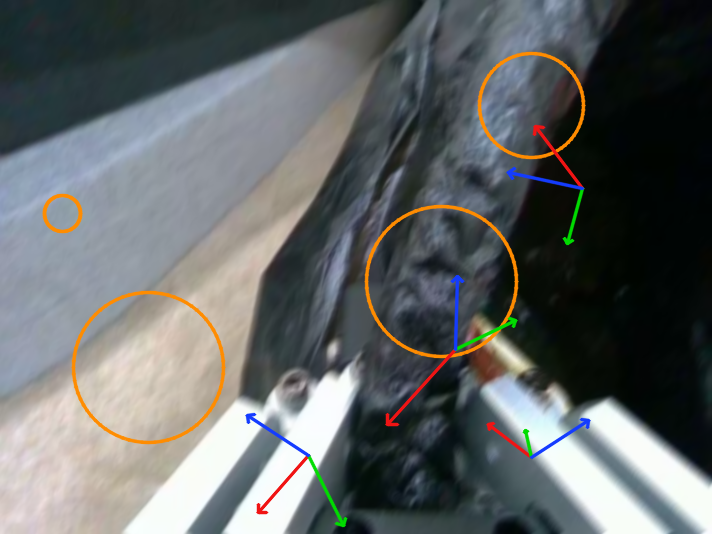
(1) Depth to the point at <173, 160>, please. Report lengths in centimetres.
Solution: 39.9 centimeters
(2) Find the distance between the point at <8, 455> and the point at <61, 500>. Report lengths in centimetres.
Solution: 6.6 centimeters
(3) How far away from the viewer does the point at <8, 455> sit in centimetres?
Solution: 36.2 centimeters
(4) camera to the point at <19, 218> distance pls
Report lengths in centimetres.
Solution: 29.4 centimeters
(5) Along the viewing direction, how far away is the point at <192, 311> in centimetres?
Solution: 47.5 centimeters
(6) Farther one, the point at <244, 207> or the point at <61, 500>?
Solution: the point at <244, 207>
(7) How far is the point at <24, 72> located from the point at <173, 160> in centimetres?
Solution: 13.5 centimeters
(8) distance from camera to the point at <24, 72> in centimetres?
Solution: 27.7 centimeters
